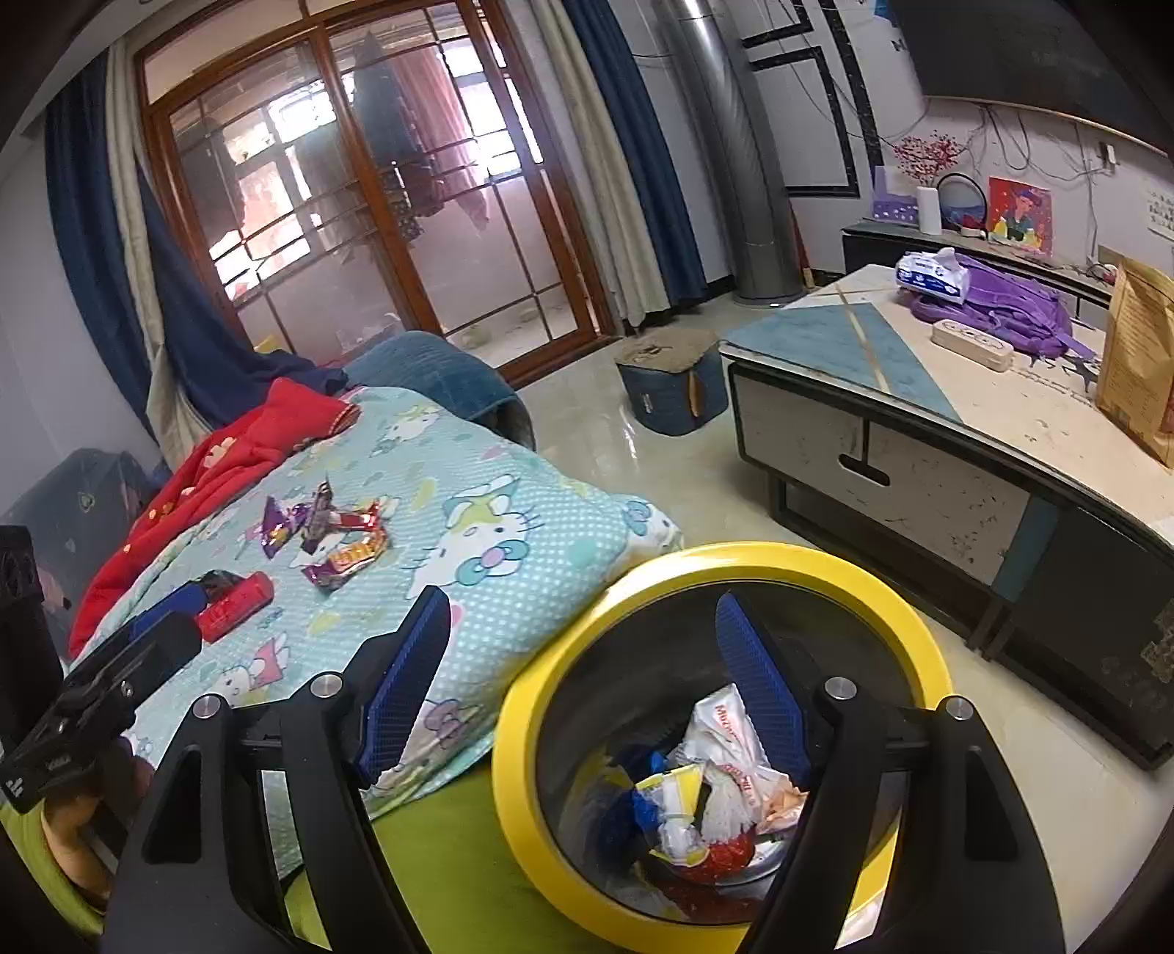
**Question:** Tell which is farther away: the Hello Kitty blanket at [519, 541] or the small blue stool at [670, 372].
**Answer:** The small blue stool

**Question:** Does the small blue stool at [670, 372] measure less than 60 cm from side to side?
**Answer:** Yes

**Question:** Can you estimate how far the Hello Kitty blanket at [519, 541] is from the small blue stool at [670, 372]? Report lengths in cm. No need to be exact.
**Answer:** 104 cm

**Question:** Camera-to-yellow-rimmed trash bin range? Report lengths in cm. No need to be exact.
**Answer:** 34 cm

